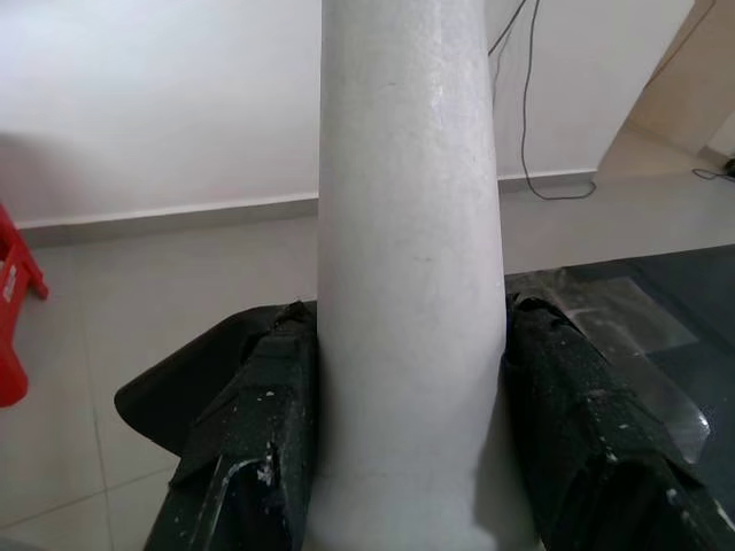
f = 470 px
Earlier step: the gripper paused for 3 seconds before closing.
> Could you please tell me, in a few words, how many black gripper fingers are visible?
Two fingers
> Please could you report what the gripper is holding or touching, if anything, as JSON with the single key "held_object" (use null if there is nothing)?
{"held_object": "white cylinder"}
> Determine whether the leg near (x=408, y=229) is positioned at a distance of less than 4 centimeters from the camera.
No
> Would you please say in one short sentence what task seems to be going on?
The gripper seems to be picking up or moving a white cylindrical object.
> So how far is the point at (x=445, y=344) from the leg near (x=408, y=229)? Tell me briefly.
Straight line: 1.9 centimeters.
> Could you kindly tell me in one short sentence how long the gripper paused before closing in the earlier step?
The gripper paused for 3 seconds before closing.
